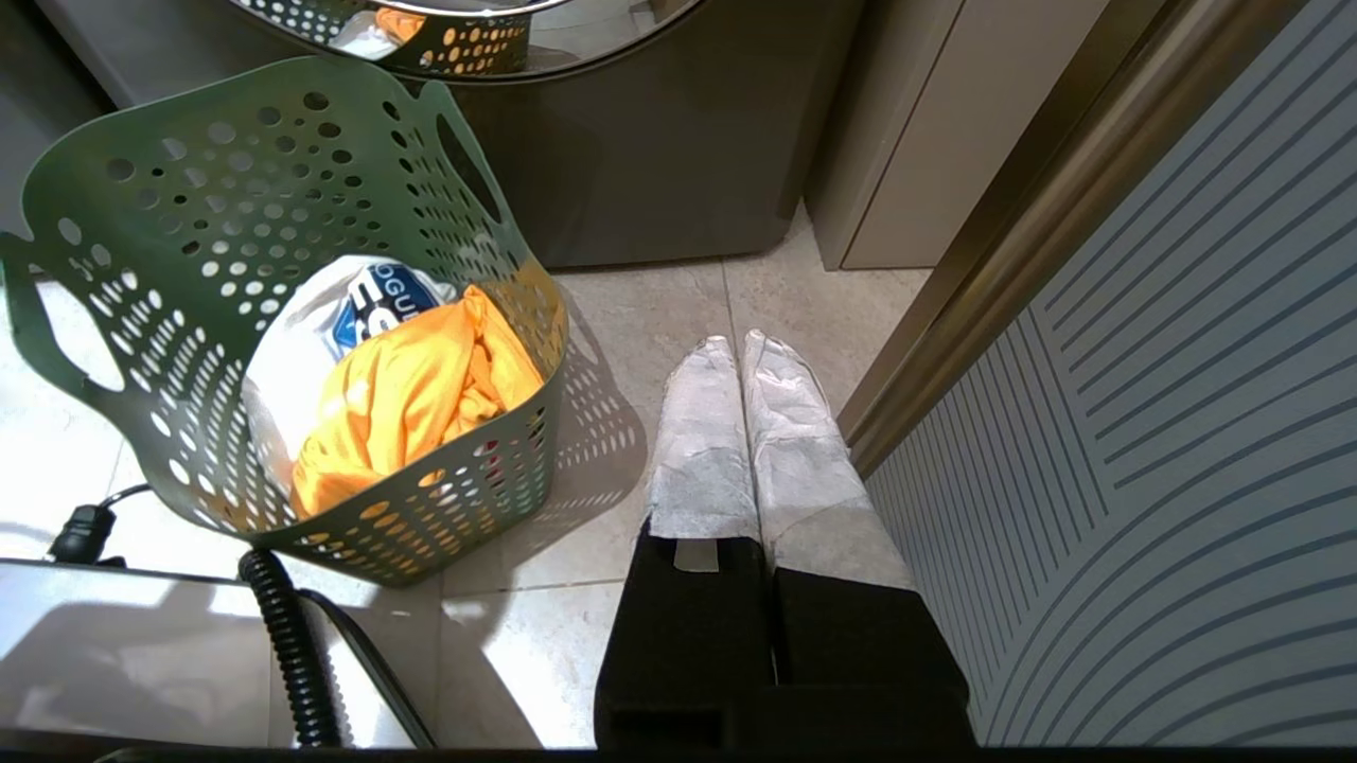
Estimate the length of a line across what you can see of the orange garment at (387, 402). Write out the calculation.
Real size ≈ 21.5 cm
Edge pixels: (297, 452), (514, 333)
Size in pixels = √((514 - 297)² + (452 - 333)²) = 247 px
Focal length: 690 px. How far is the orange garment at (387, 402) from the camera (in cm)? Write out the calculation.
Depth = focal length · real size / size in pixels = 690 · 21.5 / 247 = 60.1 cm
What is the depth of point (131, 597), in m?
0.410
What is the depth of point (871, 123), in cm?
71.0
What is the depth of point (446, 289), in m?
0.706
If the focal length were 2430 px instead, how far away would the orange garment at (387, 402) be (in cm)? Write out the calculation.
Depth = focal length · real size / size in pixels = 2430 · 21.5 / 247 = 211.5 cm
